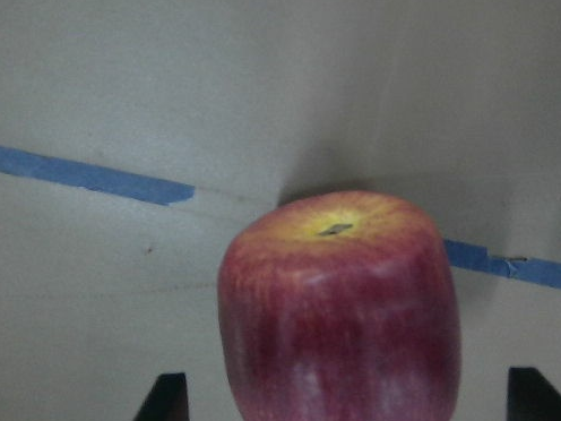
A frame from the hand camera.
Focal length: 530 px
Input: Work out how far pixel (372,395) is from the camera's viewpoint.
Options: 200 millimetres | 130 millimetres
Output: 130 millimetres
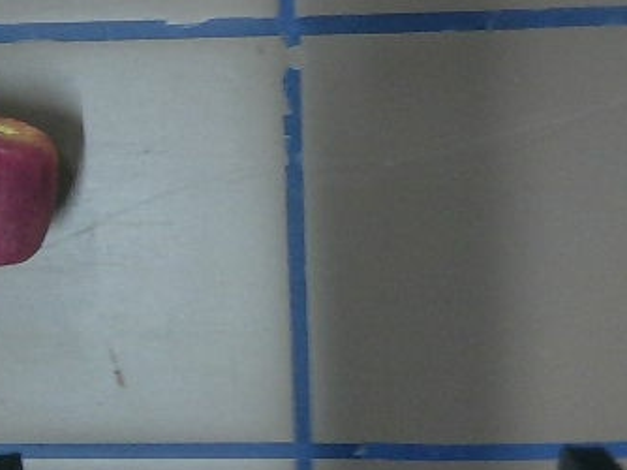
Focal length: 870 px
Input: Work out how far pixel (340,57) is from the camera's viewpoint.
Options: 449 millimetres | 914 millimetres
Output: 449 millimetres
